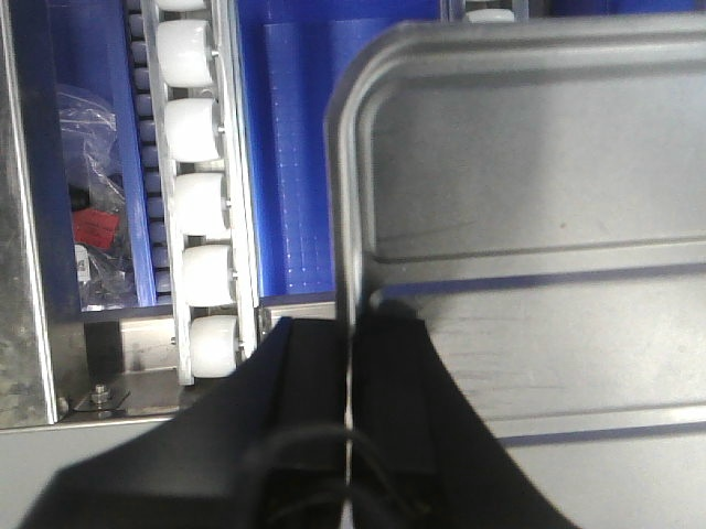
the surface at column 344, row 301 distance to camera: 11.4 centimeters
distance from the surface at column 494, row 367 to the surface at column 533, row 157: 5.1 centimeters
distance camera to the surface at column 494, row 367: 13.1 centimeters
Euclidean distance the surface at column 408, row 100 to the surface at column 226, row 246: 17.7 centimeters
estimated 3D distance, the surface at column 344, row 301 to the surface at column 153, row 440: 5.2 centimeters
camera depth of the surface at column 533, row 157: 11.3 centimeters
